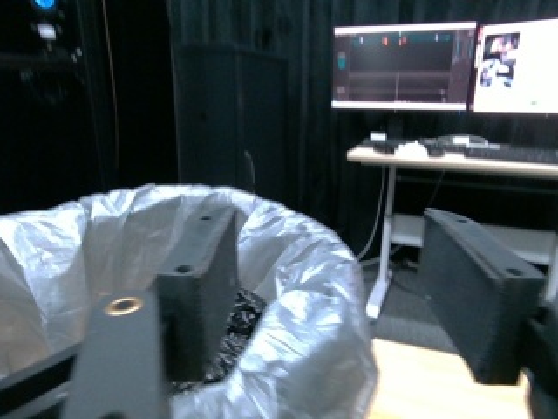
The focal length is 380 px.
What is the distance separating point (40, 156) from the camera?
1.455 meters

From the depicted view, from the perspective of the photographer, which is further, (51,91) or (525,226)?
(525,226)

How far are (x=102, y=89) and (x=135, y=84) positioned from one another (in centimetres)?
12.1

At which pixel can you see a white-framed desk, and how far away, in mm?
(487, 166), 1268 mm

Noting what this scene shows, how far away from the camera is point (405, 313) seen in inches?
67.03

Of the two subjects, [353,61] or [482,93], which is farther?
[353,61]

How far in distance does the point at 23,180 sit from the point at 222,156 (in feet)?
2.434

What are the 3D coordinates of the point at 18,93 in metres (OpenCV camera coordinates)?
(-0.902, -0.403, 1.346)

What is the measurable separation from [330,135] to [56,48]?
133.3 cm

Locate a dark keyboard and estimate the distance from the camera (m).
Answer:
[530, 157], 1.315 m

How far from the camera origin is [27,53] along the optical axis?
1312mm

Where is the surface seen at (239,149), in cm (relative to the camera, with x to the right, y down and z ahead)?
(-16.5, -25.8, 163.2)

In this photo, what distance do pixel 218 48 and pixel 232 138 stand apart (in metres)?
0.363

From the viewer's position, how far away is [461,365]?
1.612 ft

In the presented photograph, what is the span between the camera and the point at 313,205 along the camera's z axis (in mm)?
2301

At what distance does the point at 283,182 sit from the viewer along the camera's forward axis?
2.155 m

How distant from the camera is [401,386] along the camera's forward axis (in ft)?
1.512

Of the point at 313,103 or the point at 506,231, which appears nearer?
the point at 506,231

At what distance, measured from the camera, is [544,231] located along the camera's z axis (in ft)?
5.354
